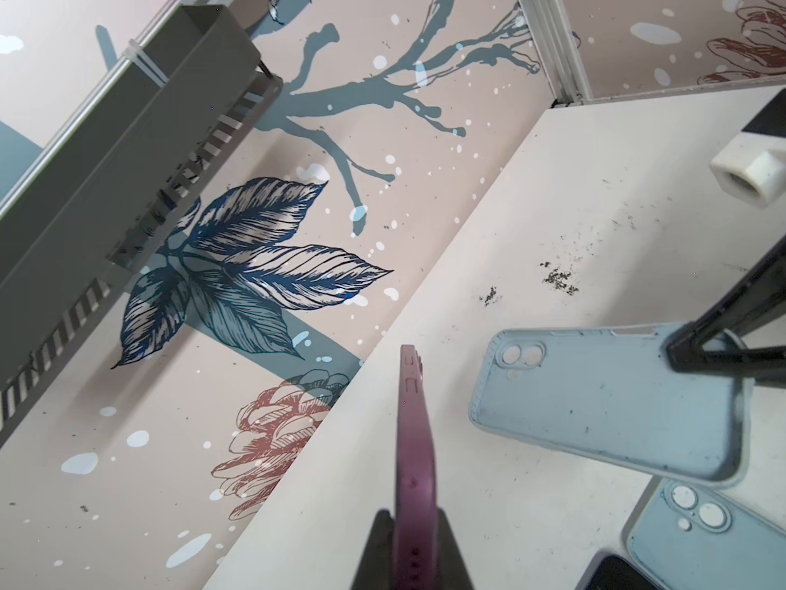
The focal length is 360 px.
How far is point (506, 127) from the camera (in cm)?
62.2
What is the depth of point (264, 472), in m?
0.58
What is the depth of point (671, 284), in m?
0.36
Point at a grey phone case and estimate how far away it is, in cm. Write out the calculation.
Location: (599, 402)
Endpoints: (602, 460), (635, 327)
Apparent size = √((635 − 602)² + (460 − 327)²) = 137 px
Physical size ≈ 7.5 cm
Depth = focal length × physical size / apparent size = 360 × 7.5 / 137 = 19.7 cm
